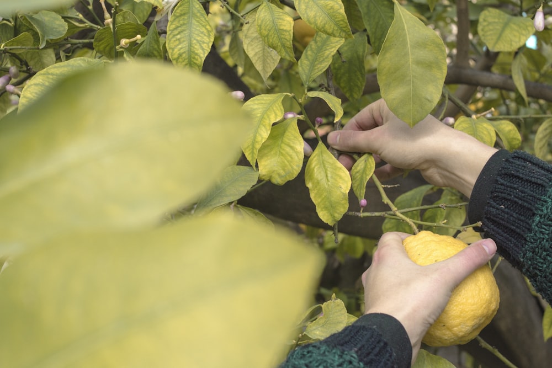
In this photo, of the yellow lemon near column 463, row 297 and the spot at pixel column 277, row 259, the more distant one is the yellow lemon near column 463, row 297.
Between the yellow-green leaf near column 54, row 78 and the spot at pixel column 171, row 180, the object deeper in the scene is the yellow-green leaf near column 54, row 78.
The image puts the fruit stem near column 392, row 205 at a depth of 70.2 cm.
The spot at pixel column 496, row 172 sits 72.2 cm from the camera.
